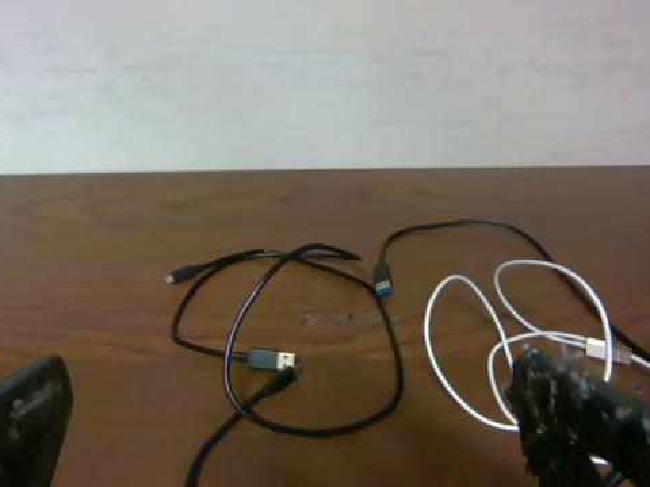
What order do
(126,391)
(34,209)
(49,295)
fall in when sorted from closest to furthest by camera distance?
(126,391) → (49,295) → (34,209)

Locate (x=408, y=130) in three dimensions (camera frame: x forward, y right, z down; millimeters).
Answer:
(588, 108, -148)

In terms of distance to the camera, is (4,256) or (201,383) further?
(4,256)

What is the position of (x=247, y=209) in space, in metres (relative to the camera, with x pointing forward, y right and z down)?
(0.510, -0.092, -0.041)

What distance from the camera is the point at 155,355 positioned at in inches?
12.39

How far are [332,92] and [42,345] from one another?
0.423 meters

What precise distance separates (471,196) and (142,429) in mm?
446

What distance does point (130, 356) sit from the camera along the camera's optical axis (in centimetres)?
31.2

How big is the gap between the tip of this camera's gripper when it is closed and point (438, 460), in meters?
0.204

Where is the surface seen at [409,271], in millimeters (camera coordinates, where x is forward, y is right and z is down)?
(417, 77, 26)

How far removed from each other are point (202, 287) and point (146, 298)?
0.159 ft

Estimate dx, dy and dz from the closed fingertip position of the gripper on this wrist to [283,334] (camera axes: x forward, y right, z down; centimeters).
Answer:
(24.5, -2.3, 3.6)

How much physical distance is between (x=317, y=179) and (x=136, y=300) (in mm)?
301

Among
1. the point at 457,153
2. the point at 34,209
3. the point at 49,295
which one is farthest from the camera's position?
the point at 457,153

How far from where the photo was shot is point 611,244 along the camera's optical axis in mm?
472

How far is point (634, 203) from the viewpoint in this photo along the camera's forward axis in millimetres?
552

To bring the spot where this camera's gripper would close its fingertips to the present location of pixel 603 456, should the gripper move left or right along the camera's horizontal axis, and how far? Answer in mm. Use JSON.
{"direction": "right", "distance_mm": 54}

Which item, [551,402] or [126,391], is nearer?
[551,402]

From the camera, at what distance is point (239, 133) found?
1.879ft

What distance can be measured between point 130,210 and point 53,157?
0.596ft

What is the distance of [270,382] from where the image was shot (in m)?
0.298

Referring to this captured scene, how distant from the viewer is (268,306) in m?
0.367

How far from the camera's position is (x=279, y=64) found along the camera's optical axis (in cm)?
53.1

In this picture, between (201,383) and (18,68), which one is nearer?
(201,383)

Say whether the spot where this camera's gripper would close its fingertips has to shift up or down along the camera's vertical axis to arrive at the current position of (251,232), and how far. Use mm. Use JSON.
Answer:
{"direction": "up", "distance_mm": 47}

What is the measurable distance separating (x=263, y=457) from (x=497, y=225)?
1.184ft

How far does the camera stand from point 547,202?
0.549 m
